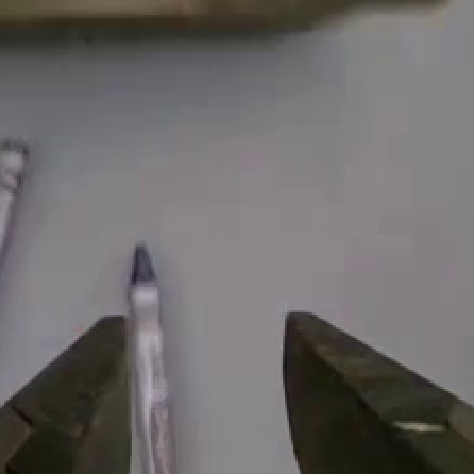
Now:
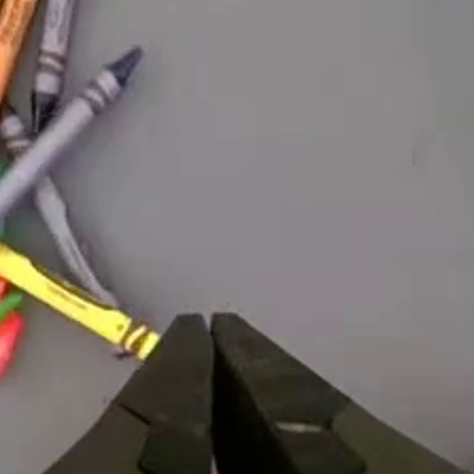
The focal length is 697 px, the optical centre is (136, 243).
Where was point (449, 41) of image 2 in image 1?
hidden
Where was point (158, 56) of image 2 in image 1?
hidden
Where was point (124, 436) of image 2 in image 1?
on the gripper
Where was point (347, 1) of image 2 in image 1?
[267, 344]
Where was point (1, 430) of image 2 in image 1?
out of view
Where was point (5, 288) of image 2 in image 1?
out of view
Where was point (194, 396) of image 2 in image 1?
on the gripper
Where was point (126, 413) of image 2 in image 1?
on the gripper
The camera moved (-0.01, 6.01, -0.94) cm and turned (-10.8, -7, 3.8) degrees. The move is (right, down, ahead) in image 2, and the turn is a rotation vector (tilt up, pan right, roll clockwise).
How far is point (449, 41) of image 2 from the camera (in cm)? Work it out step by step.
Same point in image 1: hidden, so can't triangulate
Estimated depth ≈ 20.7 cm
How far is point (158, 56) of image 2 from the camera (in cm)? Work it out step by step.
Same point in image 1: hidden, so can't triangulate
Estimated depth ≈ 20.6 cm
